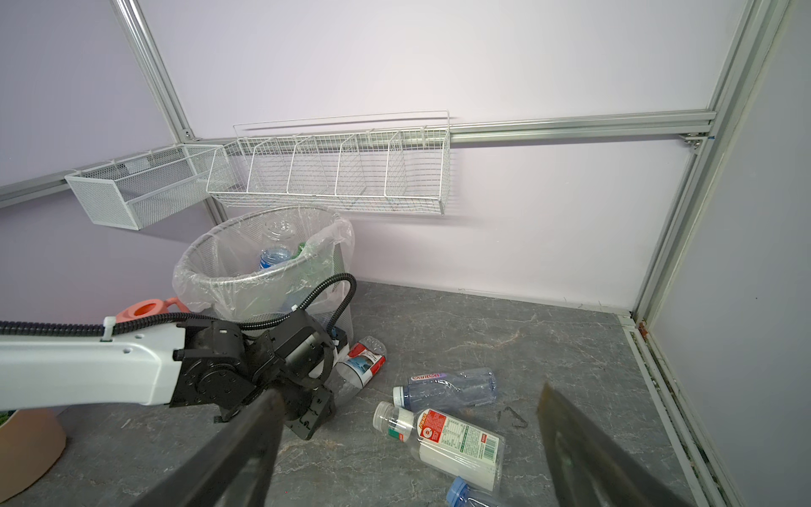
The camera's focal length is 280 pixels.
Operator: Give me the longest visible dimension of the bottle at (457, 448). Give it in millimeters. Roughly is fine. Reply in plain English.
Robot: 200 millimetres end to end.
